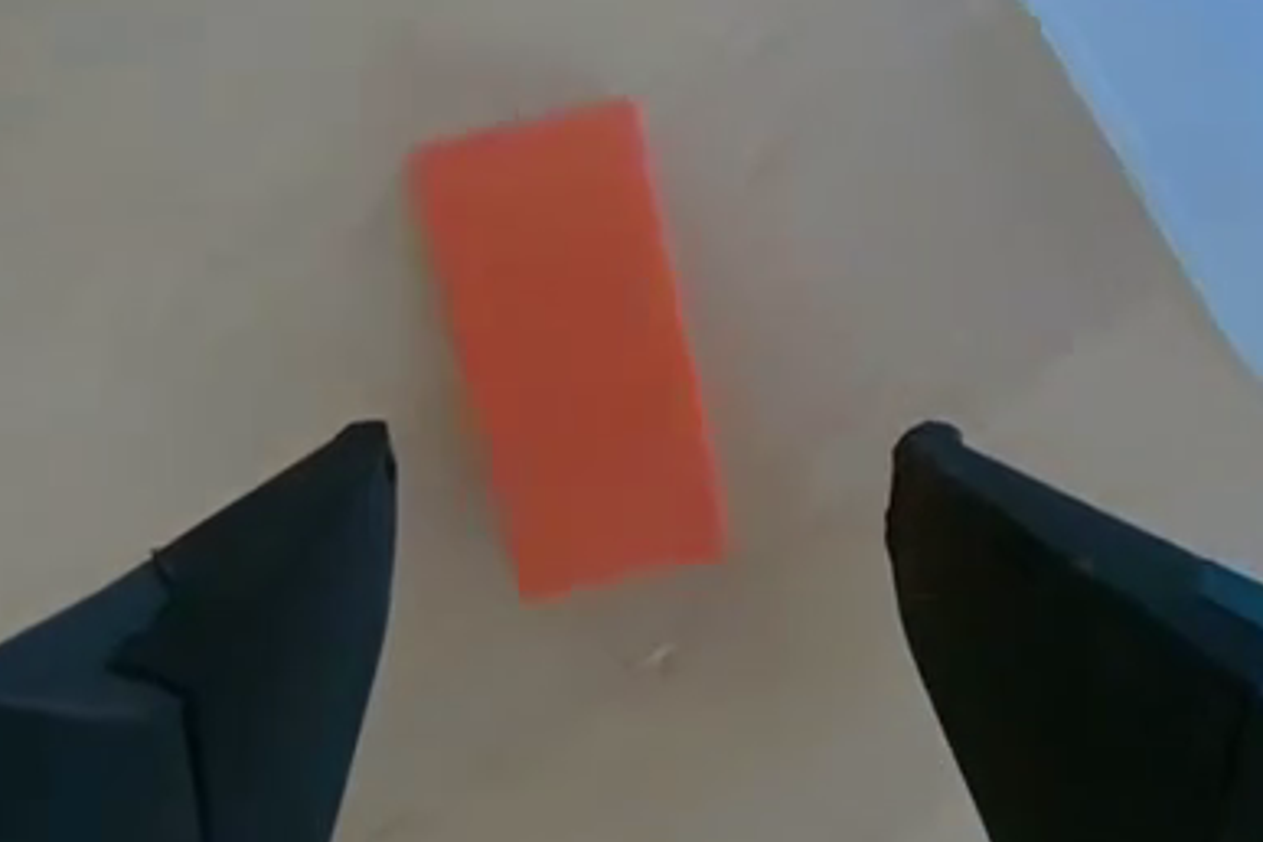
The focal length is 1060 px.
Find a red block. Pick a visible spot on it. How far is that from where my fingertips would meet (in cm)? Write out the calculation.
Where the fingertips would meet: at (626, 483), depth ≈ 11.0 cm
Red block: at (569, 350), depth ≈ 13.8 cm
Ahead = object depth - fingertip depth = 13.8 - 11.0 = 2.8 cm
Right of the fingertips ≈ -0.5 cm
Down from the fingertips ≈ -1.2 cm
Distance = √(ahead² + right² + down²) = √(2.8² + (-0.5)² + (-1.2)²) = 3.1 cm
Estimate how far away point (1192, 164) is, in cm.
14.9
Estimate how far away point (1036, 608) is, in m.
0.073
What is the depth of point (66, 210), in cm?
13.4
